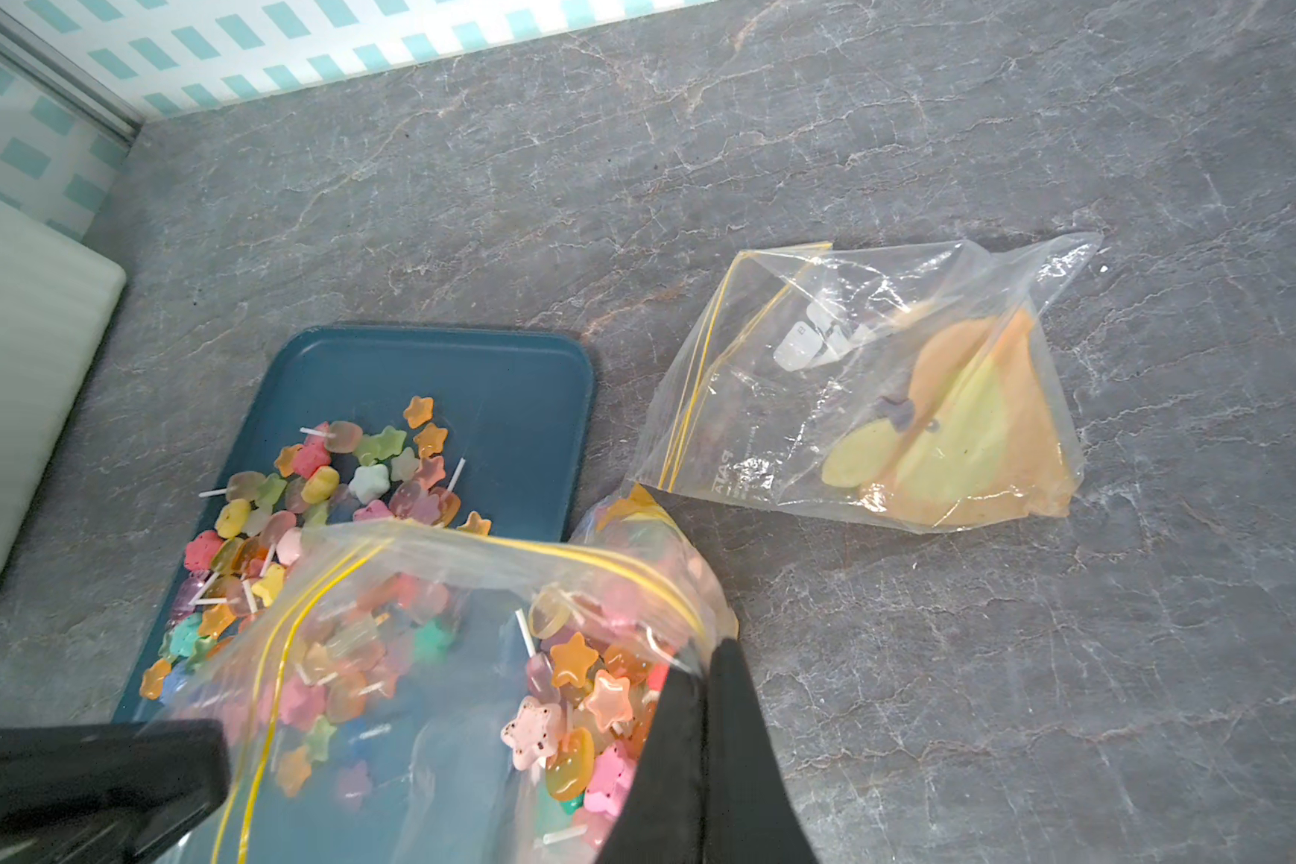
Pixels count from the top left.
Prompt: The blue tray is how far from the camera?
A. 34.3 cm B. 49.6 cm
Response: A. 34.3 cm

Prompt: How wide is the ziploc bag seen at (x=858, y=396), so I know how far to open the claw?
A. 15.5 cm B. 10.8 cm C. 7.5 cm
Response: A. 15.5 cm

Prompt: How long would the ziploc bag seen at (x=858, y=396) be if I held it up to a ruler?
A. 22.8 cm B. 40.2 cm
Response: A. 22.8 cm

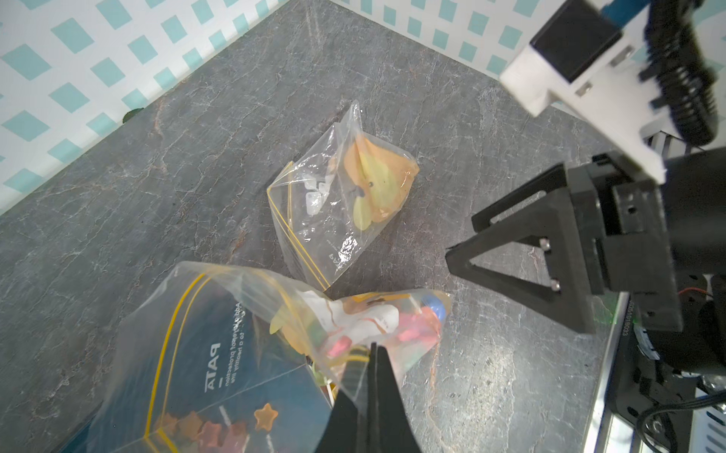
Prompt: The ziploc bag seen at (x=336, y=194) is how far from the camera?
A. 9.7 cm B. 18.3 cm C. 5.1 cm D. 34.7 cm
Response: D. 34.7 cm

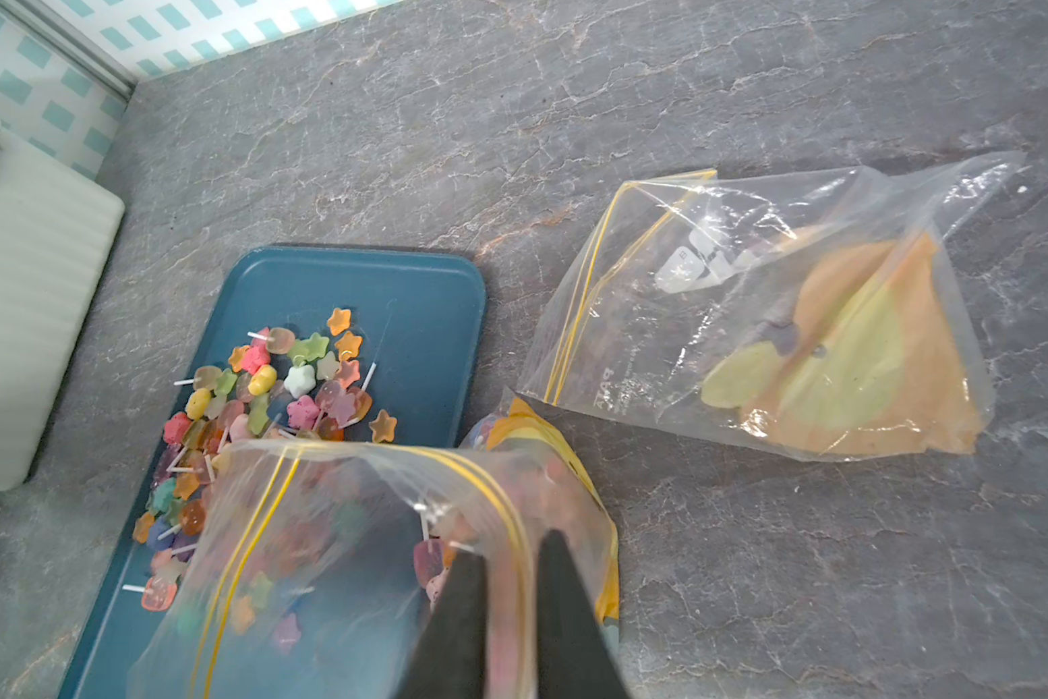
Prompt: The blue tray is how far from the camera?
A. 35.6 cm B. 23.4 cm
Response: A. 35.6 cm

